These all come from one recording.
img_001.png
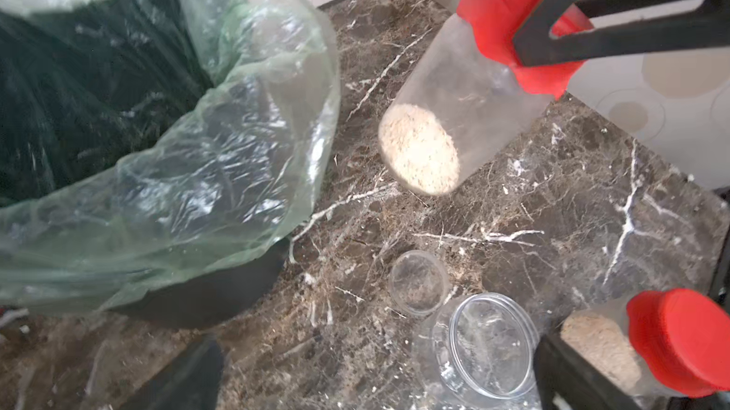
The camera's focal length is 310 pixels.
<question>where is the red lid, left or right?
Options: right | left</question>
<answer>right</answer>
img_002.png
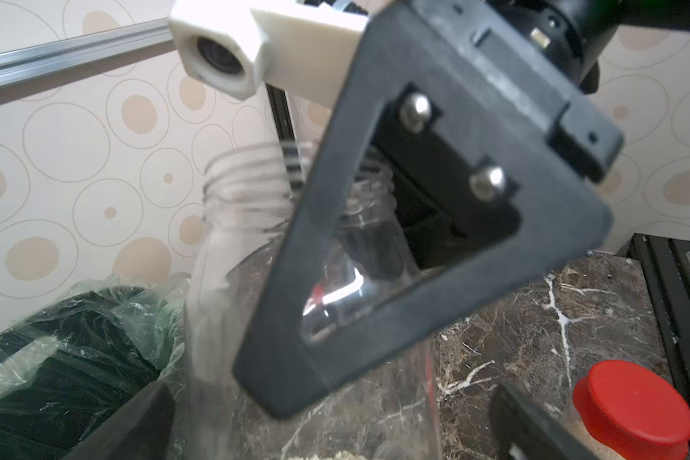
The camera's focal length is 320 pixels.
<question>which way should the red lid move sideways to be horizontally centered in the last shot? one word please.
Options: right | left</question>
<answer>left</answer>
